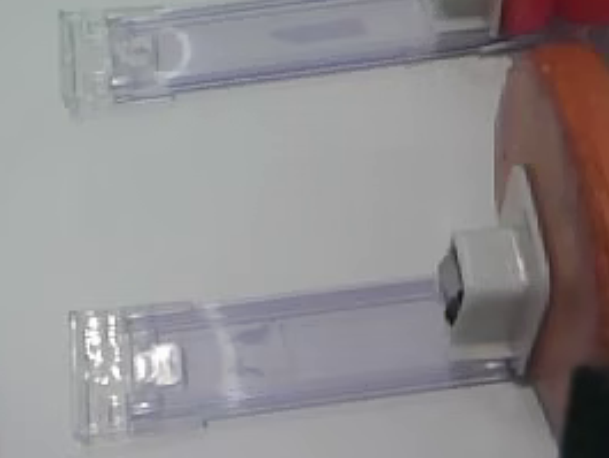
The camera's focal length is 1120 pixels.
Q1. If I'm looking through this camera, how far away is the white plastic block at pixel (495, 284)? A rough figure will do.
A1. Around 288 mm

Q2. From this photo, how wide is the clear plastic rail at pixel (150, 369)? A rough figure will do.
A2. Around 33 mm

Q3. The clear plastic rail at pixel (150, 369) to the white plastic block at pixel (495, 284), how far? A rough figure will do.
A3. Around 104 mm

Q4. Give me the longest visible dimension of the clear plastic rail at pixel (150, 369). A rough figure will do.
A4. Around 109 mm

